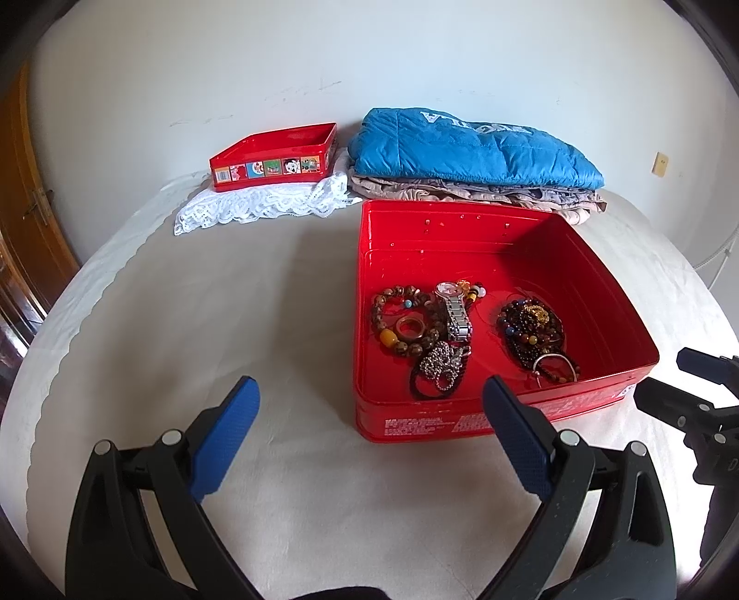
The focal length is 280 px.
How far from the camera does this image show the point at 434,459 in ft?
0.561

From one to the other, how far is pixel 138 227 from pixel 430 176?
597 millimetres

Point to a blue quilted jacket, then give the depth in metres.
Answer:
(471, 148), 0.382 metres

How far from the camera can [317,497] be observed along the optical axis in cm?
15.2

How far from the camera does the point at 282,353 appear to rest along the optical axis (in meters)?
0.234

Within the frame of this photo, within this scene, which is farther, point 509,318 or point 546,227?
point 546,227

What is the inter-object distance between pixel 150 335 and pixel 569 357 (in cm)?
43.2

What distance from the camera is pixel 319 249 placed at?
1.120 feet

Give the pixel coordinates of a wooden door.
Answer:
(28,203)

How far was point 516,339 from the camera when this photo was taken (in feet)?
0.766

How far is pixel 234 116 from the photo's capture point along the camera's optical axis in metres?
0.548

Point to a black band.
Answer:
[439,365]

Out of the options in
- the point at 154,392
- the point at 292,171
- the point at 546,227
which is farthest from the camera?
the point at 292,171

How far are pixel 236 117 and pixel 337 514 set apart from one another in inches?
31.56

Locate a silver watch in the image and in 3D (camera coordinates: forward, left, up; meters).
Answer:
[455,309], at (0.240, -0.074, -0.005)

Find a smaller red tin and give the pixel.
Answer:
[277, 157]

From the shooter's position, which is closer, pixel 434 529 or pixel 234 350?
pixel 434 529

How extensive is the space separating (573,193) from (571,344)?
1.146 ft

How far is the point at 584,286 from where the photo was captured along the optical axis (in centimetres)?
24.9

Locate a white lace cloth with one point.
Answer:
(263, 206)

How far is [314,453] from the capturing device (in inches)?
6.88

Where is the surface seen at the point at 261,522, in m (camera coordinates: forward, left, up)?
(0.136, 0.072, -0.144)

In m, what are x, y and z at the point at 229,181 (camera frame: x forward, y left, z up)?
(0.444, 0.261, 0.226)
